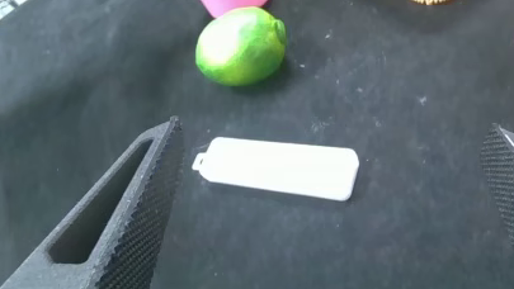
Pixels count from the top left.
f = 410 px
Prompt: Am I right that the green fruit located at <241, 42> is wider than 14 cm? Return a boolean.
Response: False

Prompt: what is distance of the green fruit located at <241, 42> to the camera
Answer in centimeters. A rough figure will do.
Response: 34 cm.

